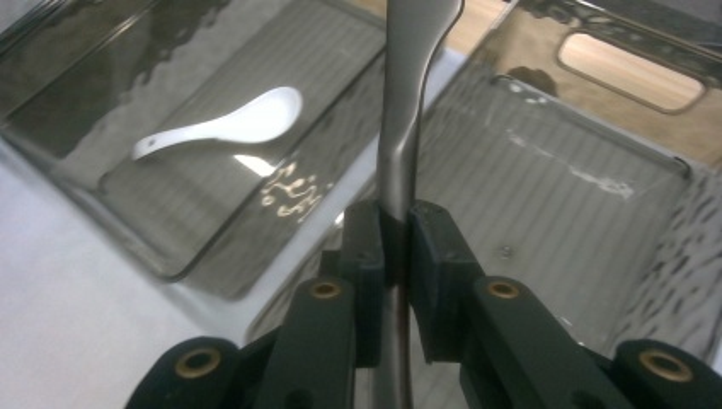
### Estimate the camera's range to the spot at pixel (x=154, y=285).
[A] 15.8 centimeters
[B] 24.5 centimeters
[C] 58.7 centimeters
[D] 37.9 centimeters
[B] 24.5 centimeters

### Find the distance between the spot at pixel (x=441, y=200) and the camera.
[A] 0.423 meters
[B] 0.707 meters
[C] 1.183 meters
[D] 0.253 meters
[D] 0.253 meters

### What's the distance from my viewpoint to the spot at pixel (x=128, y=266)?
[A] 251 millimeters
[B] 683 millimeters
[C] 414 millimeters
[A] 251 millimeters

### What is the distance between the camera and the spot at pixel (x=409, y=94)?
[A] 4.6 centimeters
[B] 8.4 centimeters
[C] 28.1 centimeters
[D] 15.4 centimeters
[B] 8.4 centimeters

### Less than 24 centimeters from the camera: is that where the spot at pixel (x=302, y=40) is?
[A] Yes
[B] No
[B] No

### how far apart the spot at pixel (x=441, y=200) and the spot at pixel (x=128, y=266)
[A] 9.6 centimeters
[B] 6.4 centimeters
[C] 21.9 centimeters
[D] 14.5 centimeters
[C] 21.9 centimeters

